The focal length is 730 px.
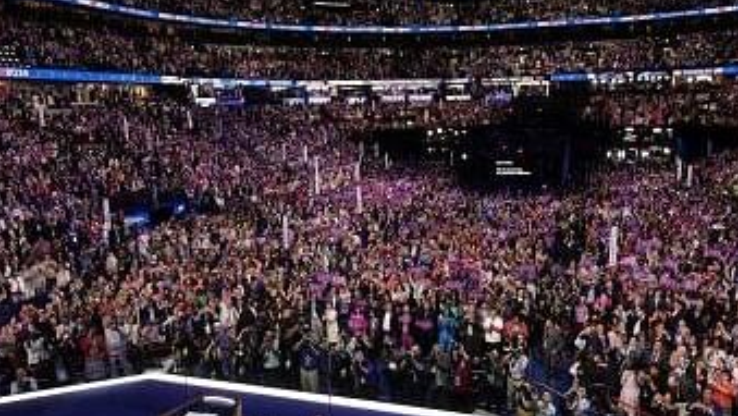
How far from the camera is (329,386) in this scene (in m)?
11.1

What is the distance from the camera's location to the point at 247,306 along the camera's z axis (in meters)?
13.0

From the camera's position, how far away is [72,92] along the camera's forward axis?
102 ft

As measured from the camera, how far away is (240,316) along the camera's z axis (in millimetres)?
12711

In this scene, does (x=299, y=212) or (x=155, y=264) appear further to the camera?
(x=299, y=212)

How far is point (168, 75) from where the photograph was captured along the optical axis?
33.8 metres

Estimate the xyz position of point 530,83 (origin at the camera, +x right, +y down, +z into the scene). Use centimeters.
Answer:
(913, -703, 4089)

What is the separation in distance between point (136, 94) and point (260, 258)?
21.0 metres

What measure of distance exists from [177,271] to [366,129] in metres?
25.3

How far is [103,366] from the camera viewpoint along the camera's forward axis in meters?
11.8

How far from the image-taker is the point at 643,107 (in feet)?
117

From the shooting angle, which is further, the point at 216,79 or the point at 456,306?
the point at 216,79

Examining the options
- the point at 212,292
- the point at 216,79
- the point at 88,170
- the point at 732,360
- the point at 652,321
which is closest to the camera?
the point at 732,360

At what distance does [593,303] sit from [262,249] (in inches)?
311

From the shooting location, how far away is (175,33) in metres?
39.1

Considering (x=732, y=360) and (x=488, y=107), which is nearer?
(x=732, y=360)

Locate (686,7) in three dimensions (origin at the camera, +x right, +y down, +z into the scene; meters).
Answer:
(16.53, -10.42, 37.27)

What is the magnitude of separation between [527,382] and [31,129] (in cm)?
1888

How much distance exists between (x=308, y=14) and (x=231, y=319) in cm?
3241

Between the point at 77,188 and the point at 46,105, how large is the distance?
31.1 ft

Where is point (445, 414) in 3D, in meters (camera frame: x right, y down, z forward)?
(0.91, 2.46, 8.66)

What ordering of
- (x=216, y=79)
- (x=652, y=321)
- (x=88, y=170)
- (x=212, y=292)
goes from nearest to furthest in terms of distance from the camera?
(x=652, y=321)
(x=212, y=292)
(x=88, y=170)
(x=216, y=79)

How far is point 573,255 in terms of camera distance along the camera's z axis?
18.5 meters
